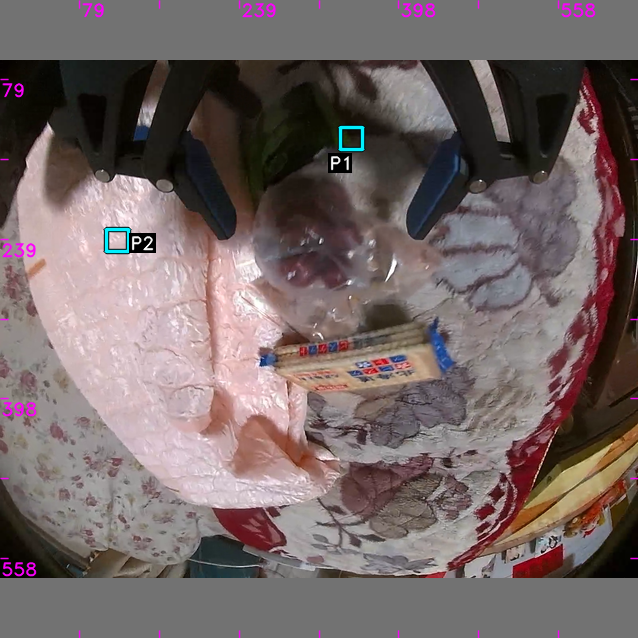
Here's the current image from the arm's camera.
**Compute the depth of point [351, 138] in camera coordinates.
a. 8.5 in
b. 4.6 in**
b

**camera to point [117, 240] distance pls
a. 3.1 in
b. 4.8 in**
b

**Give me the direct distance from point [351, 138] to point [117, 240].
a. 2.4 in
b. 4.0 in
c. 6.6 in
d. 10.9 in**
c

